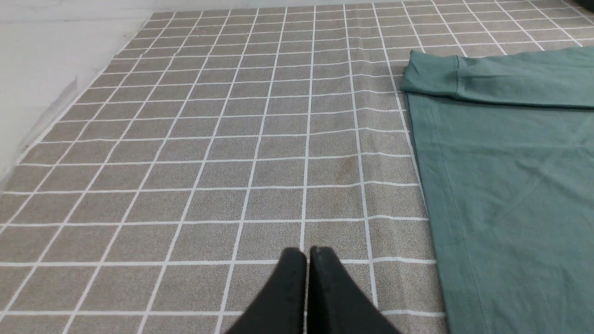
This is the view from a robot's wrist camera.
Q1. what is distance of the spot at pixel x=270, y=146 to the camera
A1. 40.0 cm

Q2. How much more depth does the spot at pixel x=375, y=17 have than the spot at pixel x=474, y=181?
A2. 30.4 cm

Q3. The spot at pixel x=427, y=97 further away than the spot at pixel x=94, y=28? Yes or no?
A3. no

